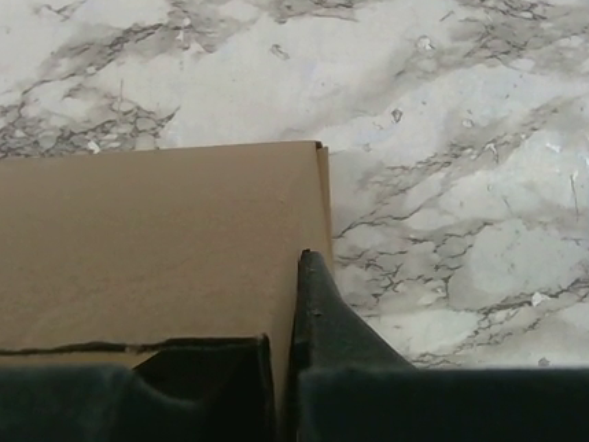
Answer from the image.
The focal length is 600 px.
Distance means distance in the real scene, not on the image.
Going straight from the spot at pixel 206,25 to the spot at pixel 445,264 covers 202 mm.
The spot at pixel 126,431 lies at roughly 35 mm from the camera.
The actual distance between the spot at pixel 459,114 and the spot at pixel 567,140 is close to 64 mm.
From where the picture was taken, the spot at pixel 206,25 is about 356 mm away.
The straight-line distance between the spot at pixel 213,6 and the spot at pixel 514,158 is 200 mm.
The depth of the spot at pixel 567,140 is 335 mm.
